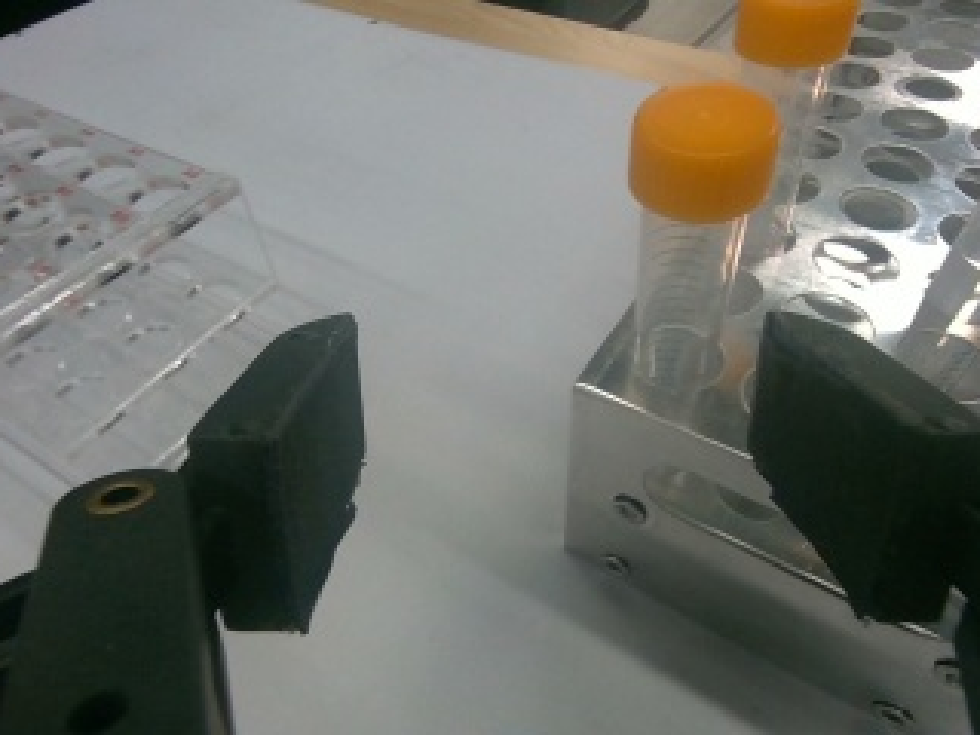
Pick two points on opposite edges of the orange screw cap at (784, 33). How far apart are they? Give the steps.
Actual size ≈ 2.0 cm
Edge pixels: (736, 33), (852, 33)
Size in pixels = 852 - 736 = 116 px
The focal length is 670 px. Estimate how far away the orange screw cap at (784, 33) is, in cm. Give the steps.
Depth = focal length · actual size / size in pixels = 670 · 2.0 / 116 = 11.6 cm
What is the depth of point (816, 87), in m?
0.127
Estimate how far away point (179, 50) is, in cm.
40.4
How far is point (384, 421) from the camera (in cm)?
21.7
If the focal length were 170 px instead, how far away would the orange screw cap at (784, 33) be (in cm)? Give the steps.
Depth = focal length · actual size / size in pixels = 170 · 2.0 / 116 = 2.9 cm
